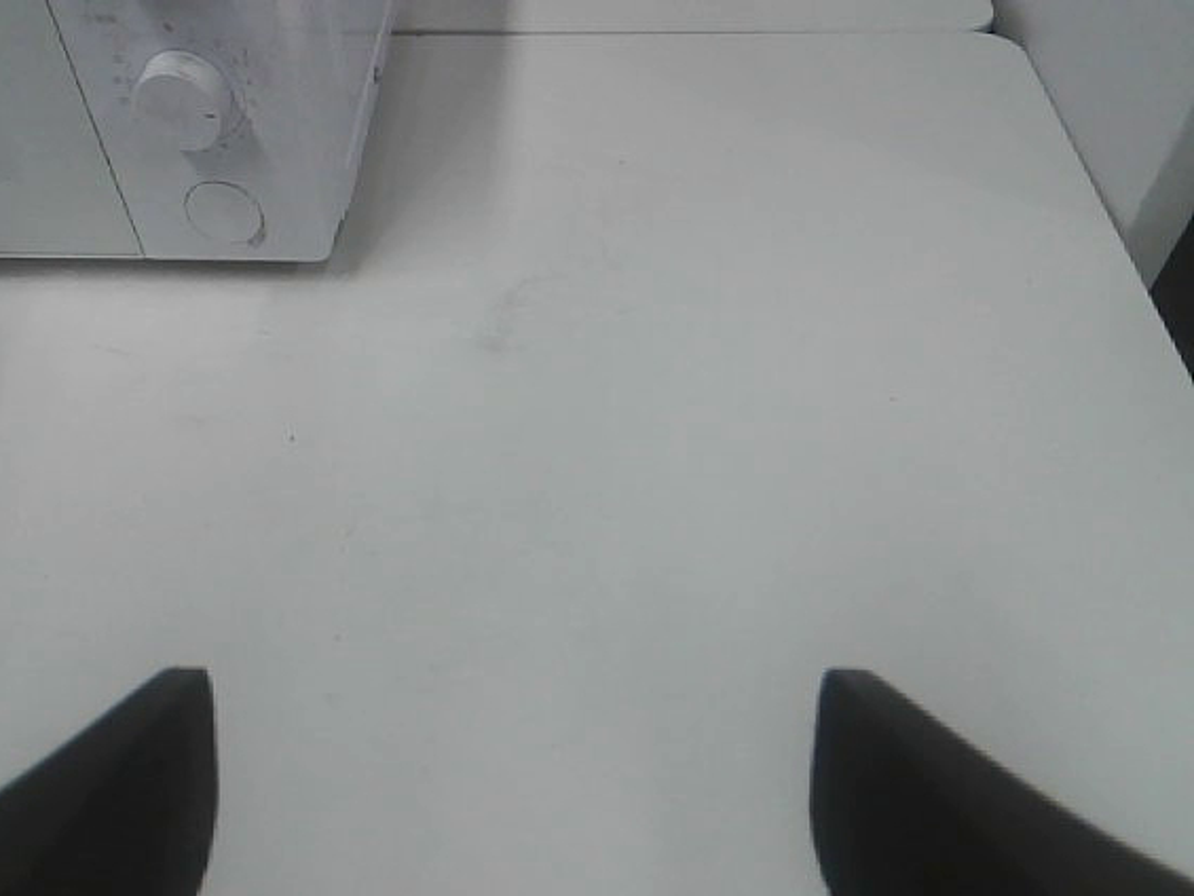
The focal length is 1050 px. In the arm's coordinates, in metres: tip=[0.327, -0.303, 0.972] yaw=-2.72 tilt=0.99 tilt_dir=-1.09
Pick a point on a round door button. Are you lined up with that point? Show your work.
Round door button: pixel (187, 106)
Spot straight below the gripper: below the image
Offset right in the image ~ -0.142 m
Offset up in the image ~ 0.330 m
Image right, in the arm's axes = (cos(yaw), sin(yaw)) = (cos(-2.72), sin(-2.72)) = (-0.912, -0.409)
Image up, in the arm's axes = (-sin(yaw), cos(yaw)) = (0.409, -0.912)
Move = offset right * image right + offset up * image up = -0.142 * (-0.912, -0.409) + 0.330 * (0.409, -0.912) = (0.264, -0.243) m
New position = tip + move = (0.327, -0.303) + (0.264, -0.243) = (0.591, -0.546) m
Length of the move = sqrt(0.264**2 + (-0.243)**2) = 0.359 m
Lined up (within 0.02 m)? 0.359 >= 0.02, so no
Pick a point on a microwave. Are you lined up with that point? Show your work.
Microwave: pixel (17, 127)
Spot straight below the gripper: below the image
Offset right in the image ~ -0.227 m
Offset up in the image ~ 0.351 m
Image right, in the arm's axes = (cos(yaw), sin(yaw)) = (cos(-2.72), sin(-2.72)) = (-0.912, -0.409)
Image up, in the arm's axes = (-sin(yaw), cos(yaw)) = (0.409, -0.912)
Move = offset right * image right + offset up * image up = -0.227 * (-0.912, -0.409) + 0.351 * (0.409, -0.912) = (0.351, -0.227) m
New position = tip + move = (0.327, -0.303) + (0.351, -0.227) = (0.678, -0.530) m
Length of the move = sqrt(0.351**2 + (-0.227)**2) = 0.418 m
Lined up (within 0.02 m)? 0.418 >= 0.02, so no
